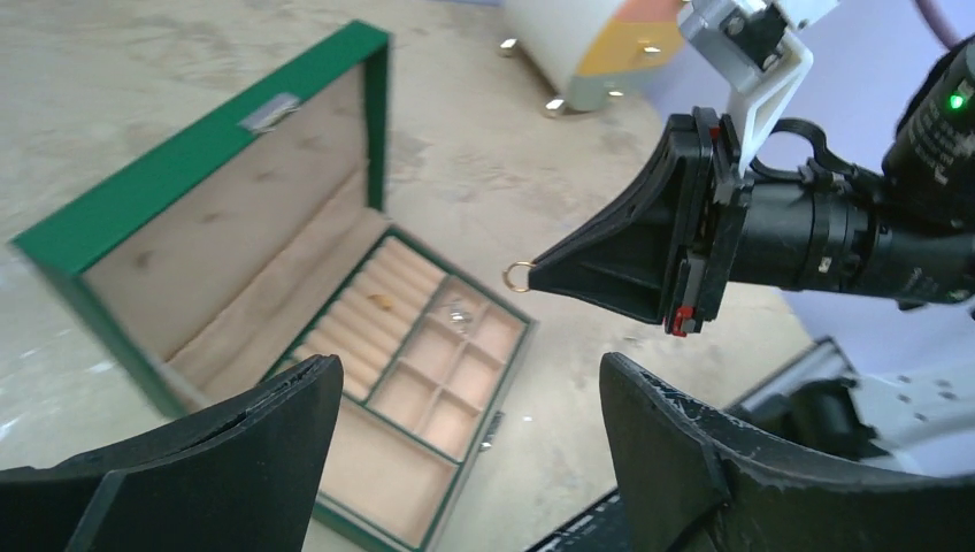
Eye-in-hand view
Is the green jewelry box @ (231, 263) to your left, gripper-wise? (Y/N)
Y.

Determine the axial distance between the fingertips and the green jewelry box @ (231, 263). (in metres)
0.122 metres.

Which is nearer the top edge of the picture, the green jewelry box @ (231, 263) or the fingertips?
The green jewelry box @ (231, 263).

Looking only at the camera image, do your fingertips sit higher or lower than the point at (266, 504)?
Higher.

